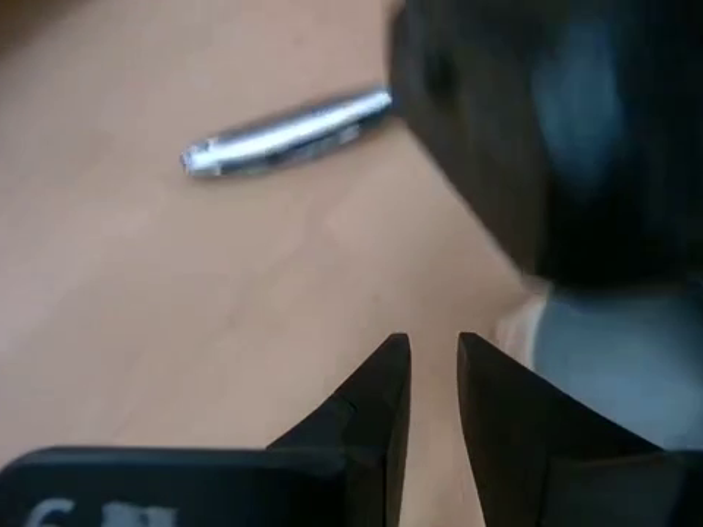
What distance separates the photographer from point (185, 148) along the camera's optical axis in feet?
0.63

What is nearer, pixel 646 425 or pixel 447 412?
pixel 646 425

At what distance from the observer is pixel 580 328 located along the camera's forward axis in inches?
4.73

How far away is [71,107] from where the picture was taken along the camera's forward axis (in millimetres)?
195

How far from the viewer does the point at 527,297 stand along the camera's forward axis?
0.596ft

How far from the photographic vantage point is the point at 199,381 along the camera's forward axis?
0.17 m

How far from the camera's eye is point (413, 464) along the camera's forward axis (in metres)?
0.16

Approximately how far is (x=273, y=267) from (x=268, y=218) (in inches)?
0.77

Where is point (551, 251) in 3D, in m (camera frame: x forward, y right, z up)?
(0.043, 0.019, 0.001)

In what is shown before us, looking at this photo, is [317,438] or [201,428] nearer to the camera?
[317,438]

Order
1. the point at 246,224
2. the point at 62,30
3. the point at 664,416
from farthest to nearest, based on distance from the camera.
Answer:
the point at 62,30, the point at 246,224, the point at 664,416

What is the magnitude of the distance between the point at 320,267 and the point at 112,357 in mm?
77

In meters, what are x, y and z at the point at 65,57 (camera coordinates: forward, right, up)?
(0.201, -0.116, 0.084)

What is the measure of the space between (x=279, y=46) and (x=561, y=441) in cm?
20.1

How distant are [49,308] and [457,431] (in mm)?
148

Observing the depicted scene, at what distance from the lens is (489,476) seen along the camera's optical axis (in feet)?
0.26

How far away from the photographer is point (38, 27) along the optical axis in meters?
0.20
